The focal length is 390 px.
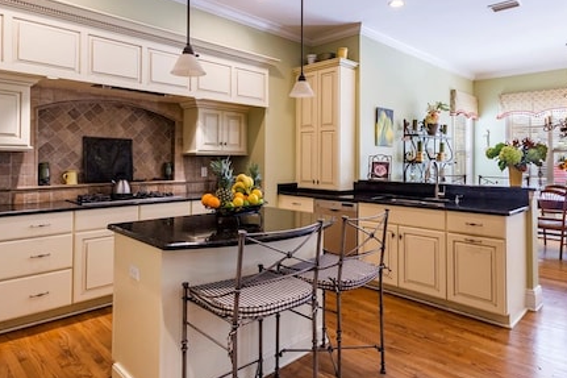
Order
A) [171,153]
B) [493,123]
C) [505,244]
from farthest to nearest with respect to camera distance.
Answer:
[493,123] > [171,153] > [505,244]

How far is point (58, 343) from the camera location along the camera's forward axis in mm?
2861

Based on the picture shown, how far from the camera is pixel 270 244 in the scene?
2.31 metres

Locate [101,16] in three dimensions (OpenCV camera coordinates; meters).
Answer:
(-1.48, -1.42, 3.16)

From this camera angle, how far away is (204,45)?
382 cm

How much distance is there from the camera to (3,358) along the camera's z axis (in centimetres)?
265

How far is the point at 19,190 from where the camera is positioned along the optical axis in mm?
3376

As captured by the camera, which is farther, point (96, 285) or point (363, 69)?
point (363, 69)

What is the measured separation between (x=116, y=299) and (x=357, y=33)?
12.2ft

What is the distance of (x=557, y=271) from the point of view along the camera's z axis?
4385 mm

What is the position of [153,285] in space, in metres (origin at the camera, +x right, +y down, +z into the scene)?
(-0.63, 0.46, 1.97)

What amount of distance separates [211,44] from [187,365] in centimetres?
294

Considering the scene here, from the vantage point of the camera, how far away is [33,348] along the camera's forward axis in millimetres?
2791

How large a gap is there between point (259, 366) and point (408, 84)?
14.2ft

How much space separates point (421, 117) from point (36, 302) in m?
5.04

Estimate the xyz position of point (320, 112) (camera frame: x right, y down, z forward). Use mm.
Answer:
(441, -907, 4513)

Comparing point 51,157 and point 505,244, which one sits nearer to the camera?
point 505,244

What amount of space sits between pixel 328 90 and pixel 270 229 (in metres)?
2.70

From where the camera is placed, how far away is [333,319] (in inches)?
126

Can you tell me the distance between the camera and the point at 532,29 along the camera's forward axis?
4505 mm

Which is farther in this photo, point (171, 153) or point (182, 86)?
point (171, 153)

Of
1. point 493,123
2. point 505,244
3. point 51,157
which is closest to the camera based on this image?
point 505,244

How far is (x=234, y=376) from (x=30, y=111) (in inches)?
114
